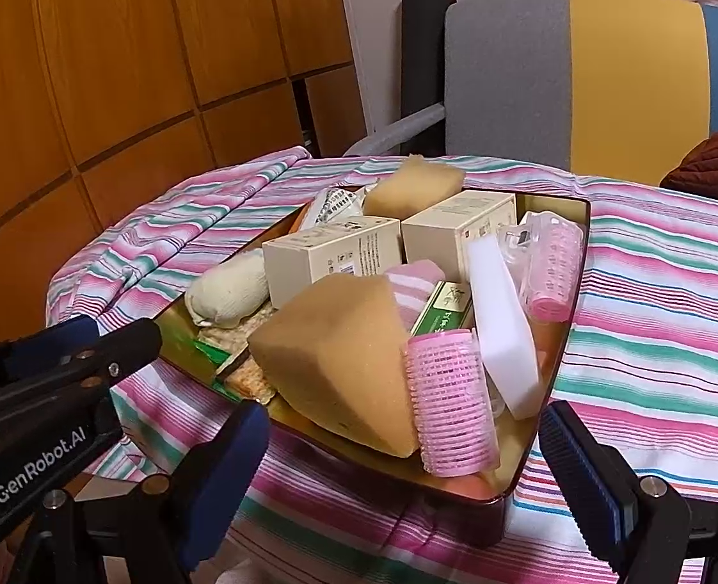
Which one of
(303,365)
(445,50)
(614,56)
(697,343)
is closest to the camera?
(303,365)

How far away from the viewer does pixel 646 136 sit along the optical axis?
0.72 metres

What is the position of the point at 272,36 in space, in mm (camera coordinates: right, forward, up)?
(-299, 1056, 817)

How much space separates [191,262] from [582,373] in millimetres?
458

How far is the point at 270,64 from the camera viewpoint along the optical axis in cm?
108.7

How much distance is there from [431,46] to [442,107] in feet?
0.77

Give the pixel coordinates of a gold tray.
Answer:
(553, 354)

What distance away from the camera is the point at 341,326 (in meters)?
0.16

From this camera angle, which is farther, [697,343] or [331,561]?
[697,343]

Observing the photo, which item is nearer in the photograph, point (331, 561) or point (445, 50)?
point (331, 561)

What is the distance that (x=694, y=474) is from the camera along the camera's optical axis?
13.2 cm

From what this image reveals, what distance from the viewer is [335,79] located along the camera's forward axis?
1338mm

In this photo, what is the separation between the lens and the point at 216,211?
592 millimetres

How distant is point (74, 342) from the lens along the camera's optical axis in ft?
0.50

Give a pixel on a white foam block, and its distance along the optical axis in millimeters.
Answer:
(500, 318), 174 millimeters

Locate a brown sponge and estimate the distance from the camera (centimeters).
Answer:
[334,350], 15.8 centimeters

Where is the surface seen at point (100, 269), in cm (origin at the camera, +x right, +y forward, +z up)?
(-36.7, 46.9, 3.2)

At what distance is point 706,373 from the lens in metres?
0.18

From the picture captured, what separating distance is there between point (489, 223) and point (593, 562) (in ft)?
0.78

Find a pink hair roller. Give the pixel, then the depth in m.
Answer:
(452, 398), 0.156 m

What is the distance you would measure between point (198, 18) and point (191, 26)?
0.113 ft
